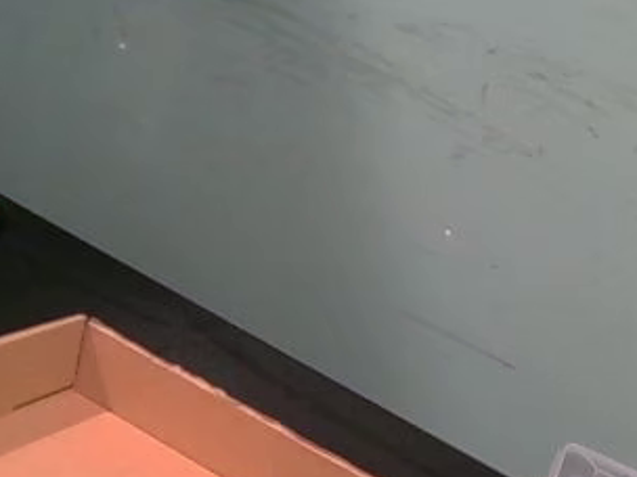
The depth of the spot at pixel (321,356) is 33.0 inches.
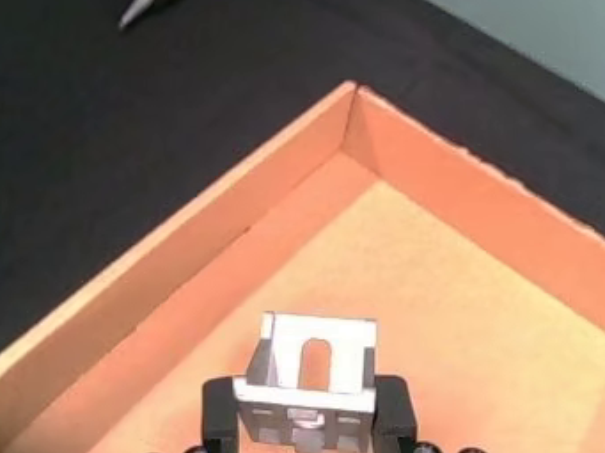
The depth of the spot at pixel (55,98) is 12.7 inches.
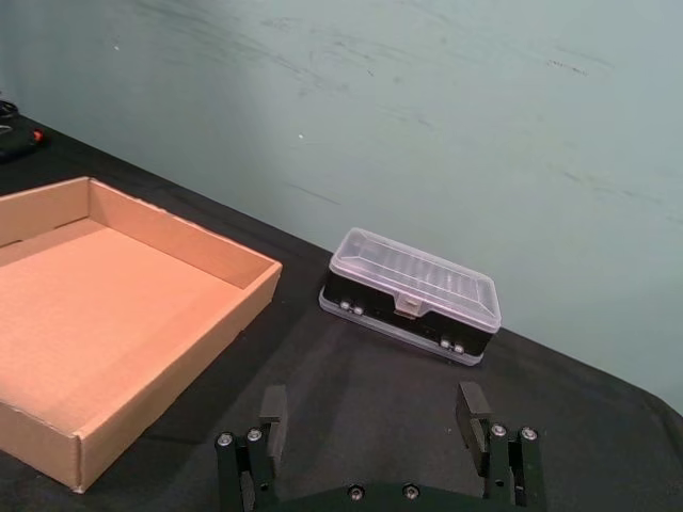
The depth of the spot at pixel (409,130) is 25.9 inches.
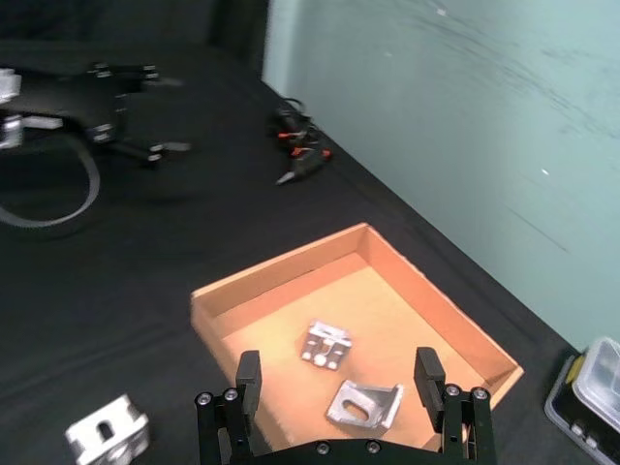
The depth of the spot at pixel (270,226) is 16.9 inches.
